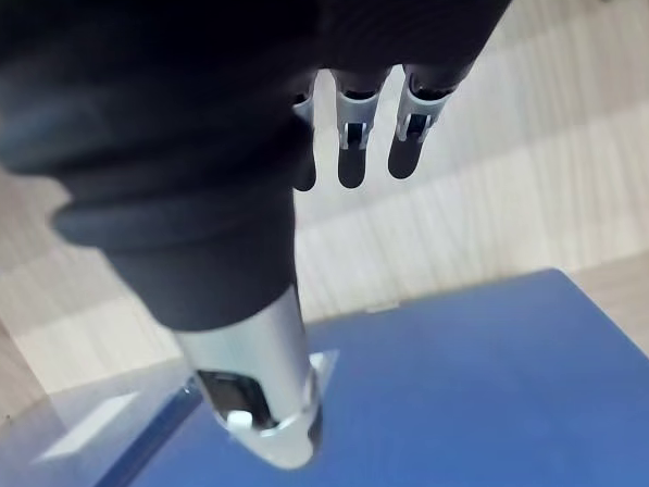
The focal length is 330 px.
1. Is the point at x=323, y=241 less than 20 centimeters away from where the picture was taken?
no
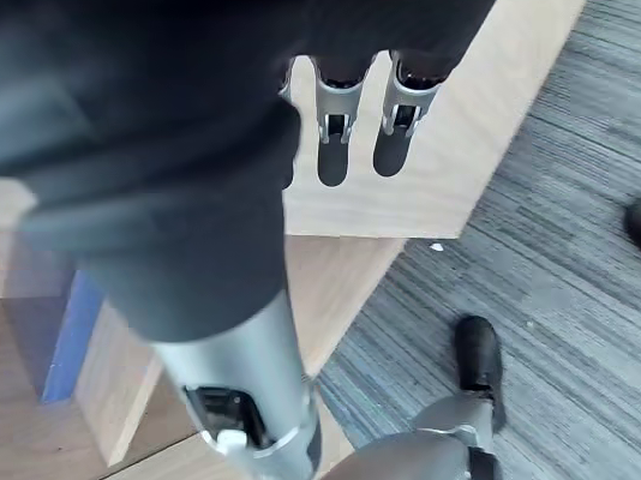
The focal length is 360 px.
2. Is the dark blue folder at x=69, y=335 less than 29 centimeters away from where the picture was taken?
no
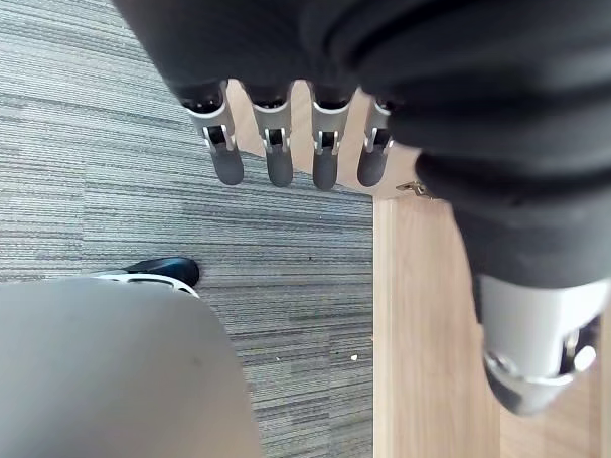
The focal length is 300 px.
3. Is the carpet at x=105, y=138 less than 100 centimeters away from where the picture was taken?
yes
